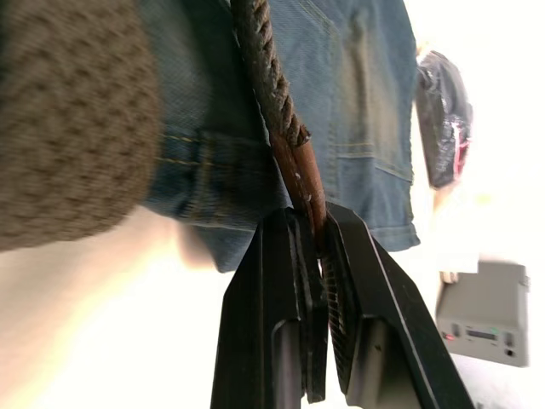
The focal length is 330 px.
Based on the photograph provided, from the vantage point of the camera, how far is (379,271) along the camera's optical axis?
6.5 cm

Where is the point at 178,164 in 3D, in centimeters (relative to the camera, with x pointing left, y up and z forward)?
(2.5, 0.9, 9.1)

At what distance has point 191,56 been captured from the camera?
9.8cm

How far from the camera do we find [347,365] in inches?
2.53

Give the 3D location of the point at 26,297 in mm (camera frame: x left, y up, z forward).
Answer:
(69, -28, 93)

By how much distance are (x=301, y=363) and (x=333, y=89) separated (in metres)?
0.213

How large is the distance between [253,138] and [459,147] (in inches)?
23.59

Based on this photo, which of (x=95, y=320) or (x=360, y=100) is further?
(x=360, y=100)

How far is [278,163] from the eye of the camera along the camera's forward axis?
8.7 centimetres

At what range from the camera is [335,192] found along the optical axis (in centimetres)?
24.1

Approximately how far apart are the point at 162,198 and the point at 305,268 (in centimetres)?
4.6

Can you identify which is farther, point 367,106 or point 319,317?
point 367,106

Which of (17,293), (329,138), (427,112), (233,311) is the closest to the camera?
(233,311)

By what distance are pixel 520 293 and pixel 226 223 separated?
71.2 cm

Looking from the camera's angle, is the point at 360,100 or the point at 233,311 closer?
the point at 233,311

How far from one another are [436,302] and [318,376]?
66.1cm

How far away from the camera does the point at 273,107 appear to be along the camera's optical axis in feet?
0.267

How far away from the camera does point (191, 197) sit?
9.5 cm

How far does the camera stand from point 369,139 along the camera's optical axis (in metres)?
0.283

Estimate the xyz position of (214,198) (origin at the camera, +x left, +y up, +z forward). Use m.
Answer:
(0.017, 0.000, 0.098)

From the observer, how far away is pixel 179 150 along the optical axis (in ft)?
0.299

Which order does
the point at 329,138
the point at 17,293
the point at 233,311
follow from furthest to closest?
the point at 329,138 > the point at 17,293 > the point at 233,311
